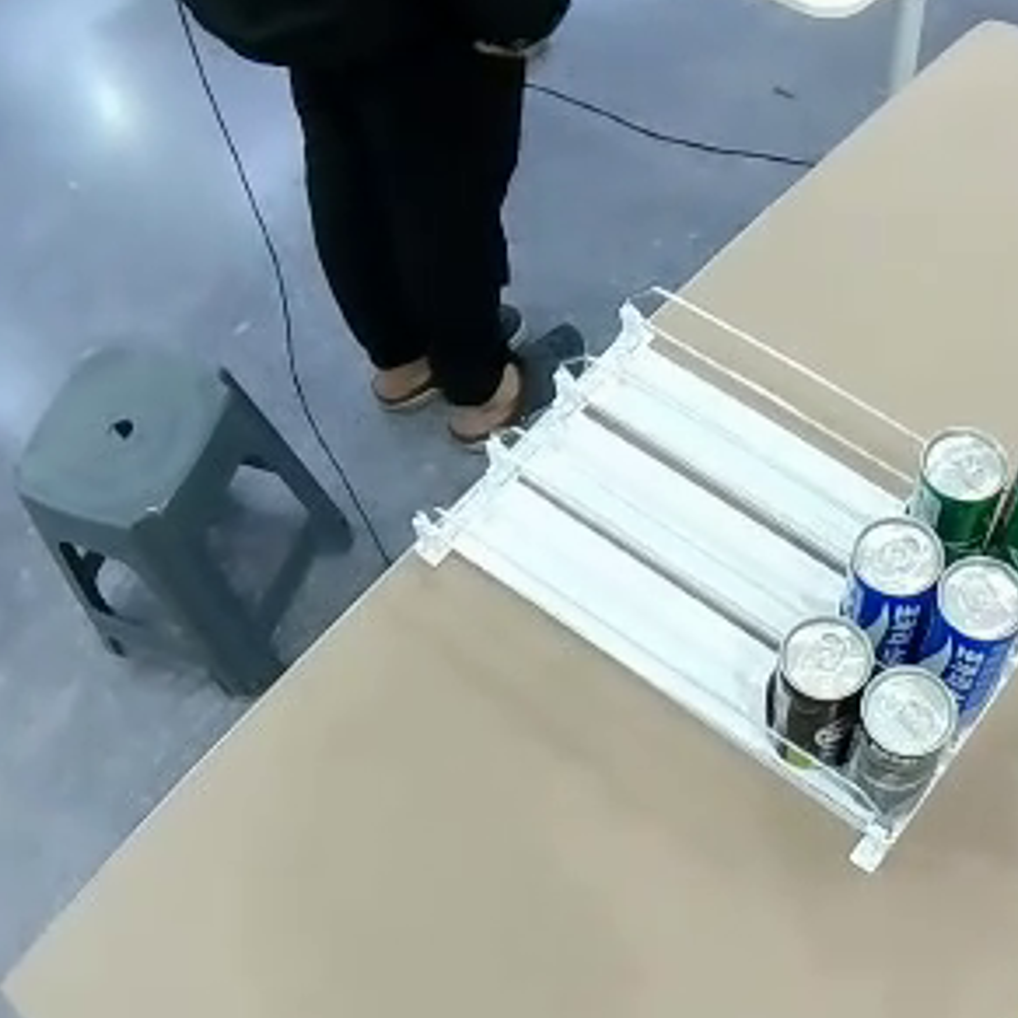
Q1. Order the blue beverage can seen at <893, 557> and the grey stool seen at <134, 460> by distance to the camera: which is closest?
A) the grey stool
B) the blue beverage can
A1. B

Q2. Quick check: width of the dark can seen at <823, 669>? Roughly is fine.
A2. 2in.

